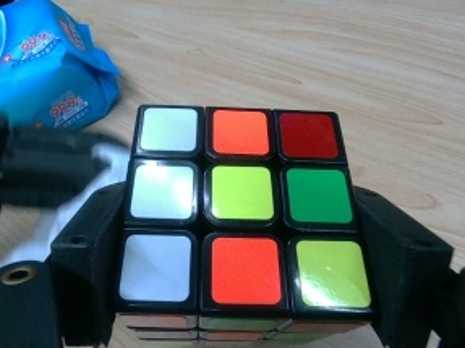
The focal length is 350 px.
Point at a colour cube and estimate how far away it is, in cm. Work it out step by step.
Position in the image: (243, 272)
Endpoints: (125, 224), (358, 224)
Size in pixels = 358 - 125 = 233 px
Actual size ≈ 5.5 cm
Distance from the camera = focal length × actual size / size in pixels = 350 × 5.5 / 233 = 8.3 cm
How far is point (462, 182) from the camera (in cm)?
19.7
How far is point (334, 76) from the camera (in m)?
0.268
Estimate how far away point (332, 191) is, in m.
0.088
